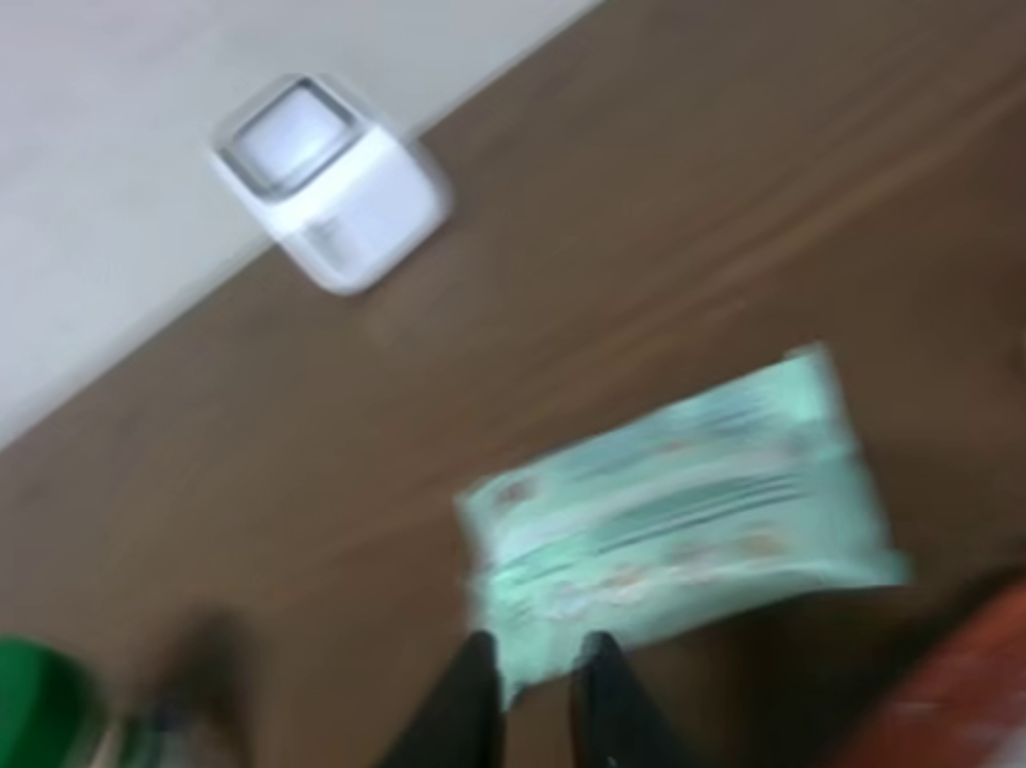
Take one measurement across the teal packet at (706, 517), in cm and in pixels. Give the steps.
Real span ≈ 12.0 cm
Endpoints: (474, 601), (859, 462)
Apparent span = √((859 − 474)² + (601 − 462)²) = 409 px
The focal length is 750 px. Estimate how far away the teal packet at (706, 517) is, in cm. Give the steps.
Distance = focal length × real span / apparent span = 750 × 12.0 / 409 = 22.0 cm
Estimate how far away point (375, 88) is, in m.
0.52
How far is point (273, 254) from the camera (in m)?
0.53
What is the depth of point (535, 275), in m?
0.35
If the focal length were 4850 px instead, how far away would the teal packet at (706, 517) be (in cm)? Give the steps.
Distance = focal length × real span / apparent span = 4850 × 12.0 / 409 = 142.3 cm
